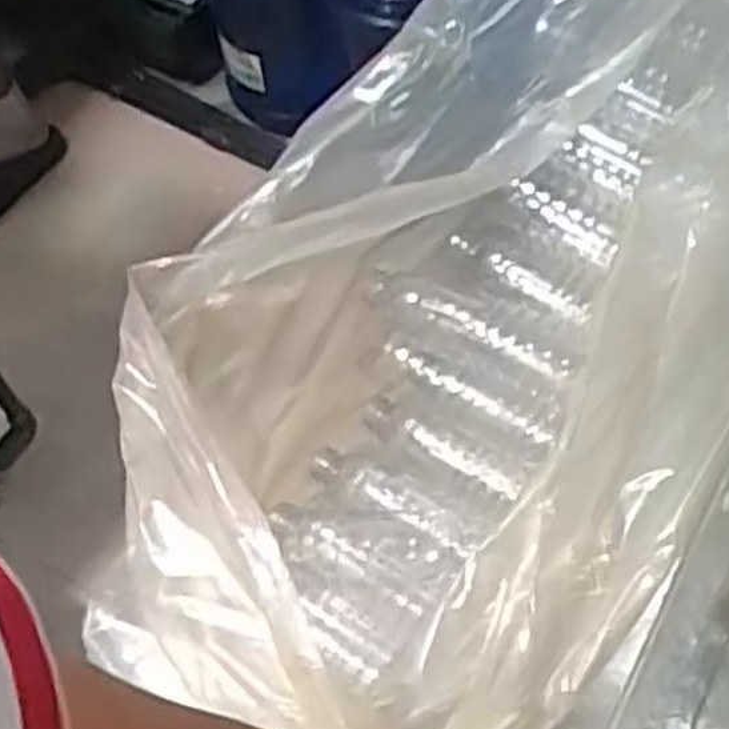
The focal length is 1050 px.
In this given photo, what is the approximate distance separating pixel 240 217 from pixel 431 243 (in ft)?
0.73

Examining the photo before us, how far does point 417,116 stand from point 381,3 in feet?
3.28

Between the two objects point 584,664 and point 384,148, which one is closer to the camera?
point 584,664

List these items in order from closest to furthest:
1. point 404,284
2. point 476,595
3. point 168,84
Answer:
point 476,595
point 404,284
point 168,84

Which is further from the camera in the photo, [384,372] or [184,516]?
[384,372]

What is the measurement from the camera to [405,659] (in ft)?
2.13

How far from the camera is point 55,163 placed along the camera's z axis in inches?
85.69

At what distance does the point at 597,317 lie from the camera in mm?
760

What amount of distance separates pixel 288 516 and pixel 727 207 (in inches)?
15.76

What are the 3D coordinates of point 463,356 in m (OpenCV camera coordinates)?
(0.085, -0.006, 0.901)

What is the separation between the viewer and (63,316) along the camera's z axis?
167.1 centimetres

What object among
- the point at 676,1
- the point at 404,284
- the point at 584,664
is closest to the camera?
the point at 584,664

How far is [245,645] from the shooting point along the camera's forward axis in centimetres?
54.8

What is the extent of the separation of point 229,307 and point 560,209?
1.001 feet

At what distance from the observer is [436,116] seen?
0.76 metres

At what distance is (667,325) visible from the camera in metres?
0.71

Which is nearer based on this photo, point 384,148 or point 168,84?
point 384,148

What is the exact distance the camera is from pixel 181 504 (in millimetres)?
592

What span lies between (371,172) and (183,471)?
0.872 ft

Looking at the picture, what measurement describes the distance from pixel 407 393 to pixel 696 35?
0.37 meters

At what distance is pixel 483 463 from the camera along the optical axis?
91.0cm

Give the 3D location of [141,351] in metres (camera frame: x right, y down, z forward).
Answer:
(-0.135, -0.006, 0.668)

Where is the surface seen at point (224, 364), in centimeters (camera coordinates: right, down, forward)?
(-9.4, 0.2, 73.2)
